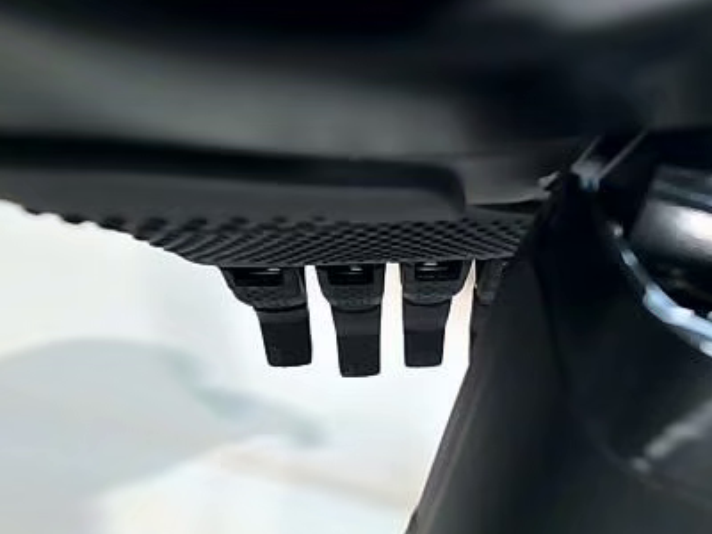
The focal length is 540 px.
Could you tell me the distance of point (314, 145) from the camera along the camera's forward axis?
0.053m

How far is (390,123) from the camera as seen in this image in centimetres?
5.0

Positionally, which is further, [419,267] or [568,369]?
[419,267]

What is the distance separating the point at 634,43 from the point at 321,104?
0.027m

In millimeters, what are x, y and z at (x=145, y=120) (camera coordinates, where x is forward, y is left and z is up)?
(52, 18, 13)

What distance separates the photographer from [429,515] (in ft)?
0.259

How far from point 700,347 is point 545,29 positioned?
3.1 centimetres

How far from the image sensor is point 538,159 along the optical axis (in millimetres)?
58

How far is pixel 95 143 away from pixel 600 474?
0.058 metres

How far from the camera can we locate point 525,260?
2.63 inches

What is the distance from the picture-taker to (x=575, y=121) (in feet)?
0.162

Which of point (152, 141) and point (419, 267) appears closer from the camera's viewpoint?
point (152, 141)

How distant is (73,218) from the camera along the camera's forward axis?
71mm

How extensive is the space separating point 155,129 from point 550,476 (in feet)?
0.172

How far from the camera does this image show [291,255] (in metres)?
0.096

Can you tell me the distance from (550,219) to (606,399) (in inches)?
0.96

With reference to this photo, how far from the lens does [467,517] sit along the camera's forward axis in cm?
6.6

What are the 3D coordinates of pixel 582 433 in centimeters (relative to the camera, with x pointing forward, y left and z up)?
(5.1, -2.3, -1.7)

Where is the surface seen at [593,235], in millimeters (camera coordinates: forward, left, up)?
(58, -26, 3)

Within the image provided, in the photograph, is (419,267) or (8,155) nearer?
(8,155)

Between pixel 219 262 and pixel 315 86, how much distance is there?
0.195 feet
